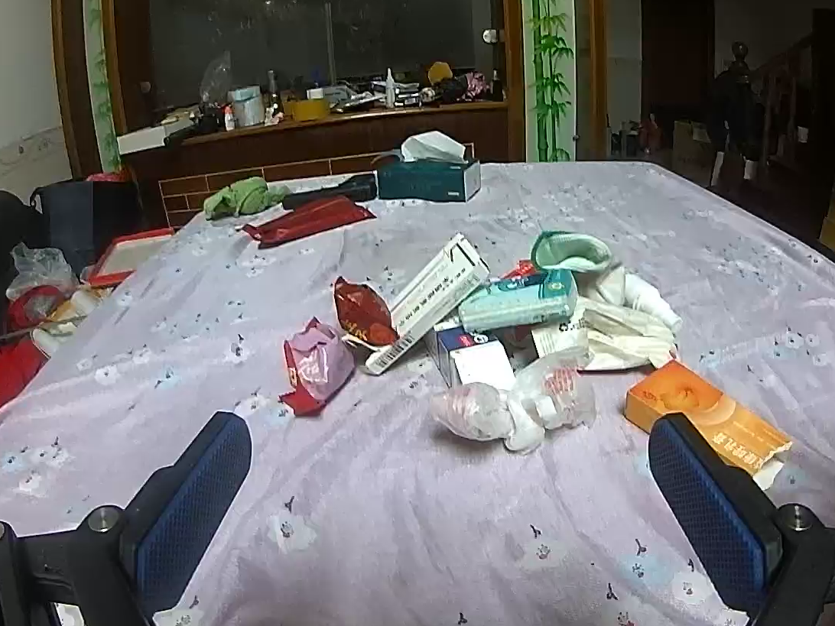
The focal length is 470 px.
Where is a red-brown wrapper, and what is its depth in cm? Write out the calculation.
Pixel: (363, 310)
Opposite edges: (338, 321), (386, 304)
Apparent size = sqrt((386 - 338)^2 + (321 - 304)^2) = 51 px
True size ≈ 3.6 cm
Distance = focal length * true size / apparent size = 470 * 3.6 / 51 = 33.2 cm
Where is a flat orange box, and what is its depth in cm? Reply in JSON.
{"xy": [703, 410], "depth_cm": 24.1}
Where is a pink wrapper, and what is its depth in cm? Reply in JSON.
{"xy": [313, 364], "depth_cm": 29.5}
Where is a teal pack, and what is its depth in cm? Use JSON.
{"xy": [516, 303], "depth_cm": 30.1}
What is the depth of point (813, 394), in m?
0.262
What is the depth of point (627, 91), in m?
4.492
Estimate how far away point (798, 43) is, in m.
2.403
